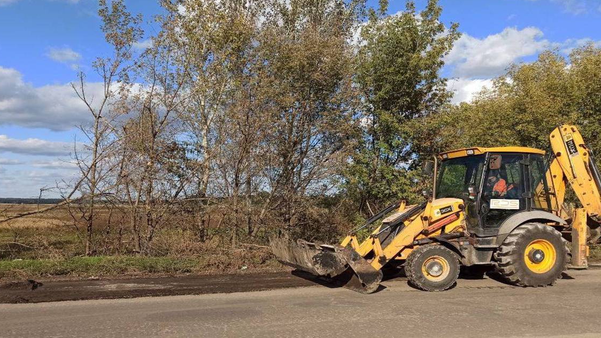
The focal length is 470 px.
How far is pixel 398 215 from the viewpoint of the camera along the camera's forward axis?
374 inches

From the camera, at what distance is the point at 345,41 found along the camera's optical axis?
56.0ft

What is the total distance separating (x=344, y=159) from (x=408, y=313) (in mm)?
8256

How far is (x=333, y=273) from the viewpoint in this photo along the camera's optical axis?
8.52 meters

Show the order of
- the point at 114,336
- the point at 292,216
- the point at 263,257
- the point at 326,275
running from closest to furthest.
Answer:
the point at 114,336, the point at 326,275, the point at 263,257, the point at 292,216

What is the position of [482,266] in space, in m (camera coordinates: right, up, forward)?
(4.00, -2.14, 10.45)

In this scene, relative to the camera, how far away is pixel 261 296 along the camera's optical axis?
8279 mm

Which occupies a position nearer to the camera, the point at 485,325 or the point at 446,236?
the point at 485,325

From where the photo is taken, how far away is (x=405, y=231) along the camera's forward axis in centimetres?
886

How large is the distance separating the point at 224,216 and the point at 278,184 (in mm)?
1963

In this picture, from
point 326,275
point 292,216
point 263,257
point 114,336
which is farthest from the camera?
point 292,216

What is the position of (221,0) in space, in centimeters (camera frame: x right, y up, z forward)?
(-312, 664, 1847)

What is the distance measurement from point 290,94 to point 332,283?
6.64m

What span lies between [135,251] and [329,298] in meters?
6.55

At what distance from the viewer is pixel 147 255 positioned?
12.3 meters

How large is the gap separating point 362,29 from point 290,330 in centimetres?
1210

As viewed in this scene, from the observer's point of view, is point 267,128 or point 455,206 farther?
point 267,128

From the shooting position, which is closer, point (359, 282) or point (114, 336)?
point (114, 336)

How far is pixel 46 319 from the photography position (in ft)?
21.5

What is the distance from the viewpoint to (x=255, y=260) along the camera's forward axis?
11.8 m

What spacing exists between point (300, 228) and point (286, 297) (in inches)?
251

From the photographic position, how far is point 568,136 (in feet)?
33.0

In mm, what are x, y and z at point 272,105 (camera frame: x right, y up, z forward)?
(-845, 1917, 14062)
